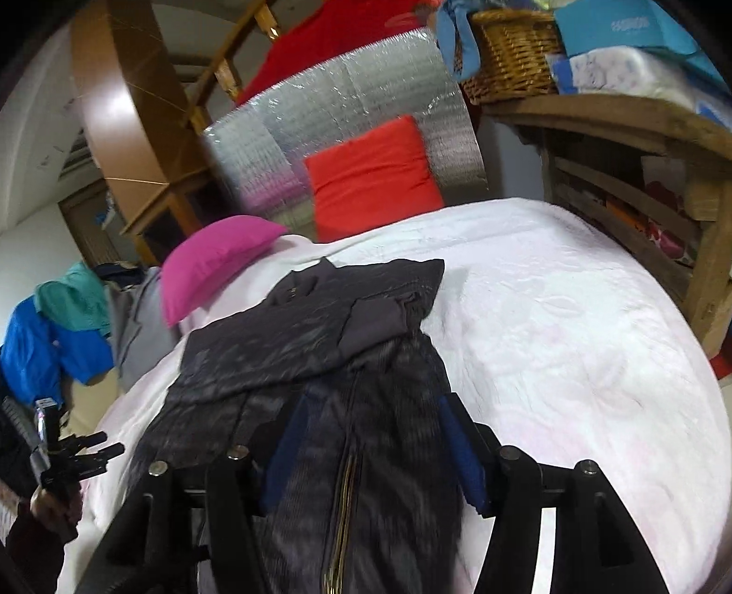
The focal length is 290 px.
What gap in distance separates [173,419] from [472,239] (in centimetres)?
62.5

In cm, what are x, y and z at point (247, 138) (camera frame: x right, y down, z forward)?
(-46.2, -63.1, 92.2)

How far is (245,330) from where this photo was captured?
0.46 metres

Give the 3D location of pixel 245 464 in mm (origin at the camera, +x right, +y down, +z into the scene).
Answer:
(-34, 46, 65)

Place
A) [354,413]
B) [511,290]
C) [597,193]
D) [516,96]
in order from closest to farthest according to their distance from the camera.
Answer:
[354,413], [511,290], [516,96], [597,193]

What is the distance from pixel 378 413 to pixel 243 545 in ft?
0.74

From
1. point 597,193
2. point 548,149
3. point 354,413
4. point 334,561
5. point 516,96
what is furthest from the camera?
point 548,149

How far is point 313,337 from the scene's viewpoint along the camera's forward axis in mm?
348

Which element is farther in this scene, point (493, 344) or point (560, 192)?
point (560, 192)

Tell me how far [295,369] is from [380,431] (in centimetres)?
14.2

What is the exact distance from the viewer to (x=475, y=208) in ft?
2.10

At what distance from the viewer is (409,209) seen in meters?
0.78

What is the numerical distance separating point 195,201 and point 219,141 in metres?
0.26

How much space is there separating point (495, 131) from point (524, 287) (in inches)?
30.45

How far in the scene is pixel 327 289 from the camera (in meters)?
0.50

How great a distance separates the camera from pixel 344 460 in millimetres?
226

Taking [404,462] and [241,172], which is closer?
[404,462]

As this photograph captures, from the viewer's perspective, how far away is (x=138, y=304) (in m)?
0.75

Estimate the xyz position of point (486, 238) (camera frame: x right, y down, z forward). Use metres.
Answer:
(0.218, -0.109, 0.482)

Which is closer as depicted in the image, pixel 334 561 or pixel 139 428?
pixel 334 561

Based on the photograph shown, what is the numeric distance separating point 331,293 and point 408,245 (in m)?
0.20

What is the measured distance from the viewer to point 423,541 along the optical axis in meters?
0.14

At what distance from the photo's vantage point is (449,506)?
15.4 cm
